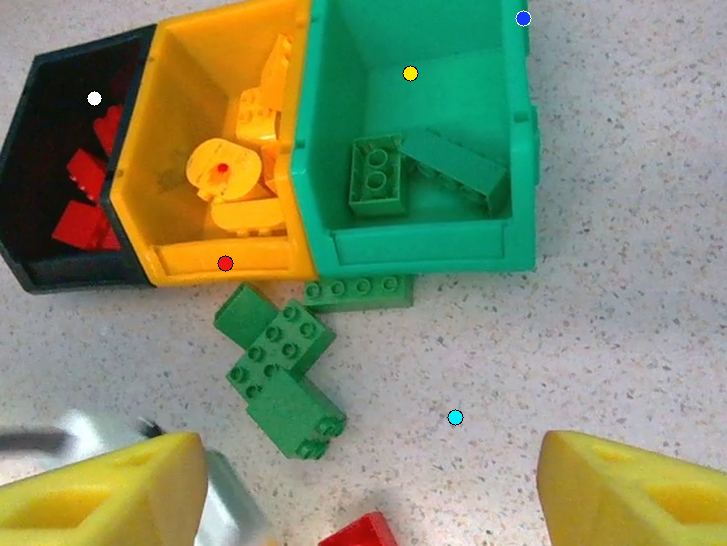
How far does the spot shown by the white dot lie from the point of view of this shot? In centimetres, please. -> 42.0 cm
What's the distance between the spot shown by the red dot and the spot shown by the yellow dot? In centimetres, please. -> 18.5 cm
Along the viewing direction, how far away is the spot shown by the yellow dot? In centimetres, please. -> 35.8 cm
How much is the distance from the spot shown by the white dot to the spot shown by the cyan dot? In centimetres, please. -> 38.2 cm
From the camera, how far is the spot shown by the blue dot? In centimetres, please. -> 25.7 cm
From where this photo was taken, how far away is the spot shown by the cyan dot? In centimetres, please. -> 27.5 cm
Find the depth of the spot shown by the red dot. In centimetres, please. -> 31.4 cm
